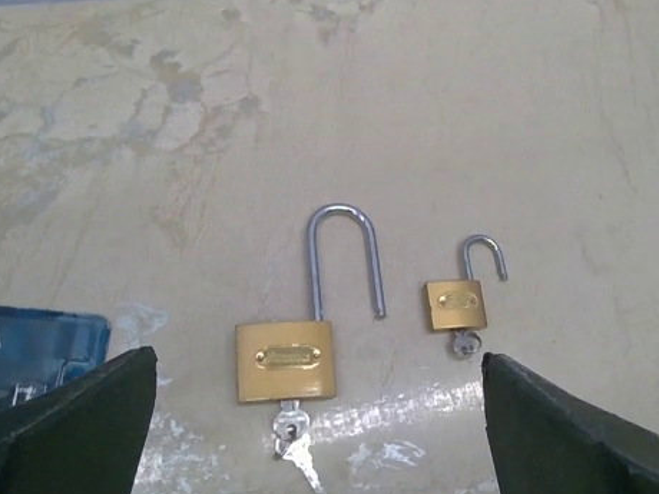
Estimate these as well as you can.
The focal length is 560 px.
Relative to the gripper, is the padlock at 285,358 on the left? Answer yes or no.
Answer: yes
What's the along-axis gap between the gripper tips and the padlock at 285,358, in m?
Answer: 0.101 metres
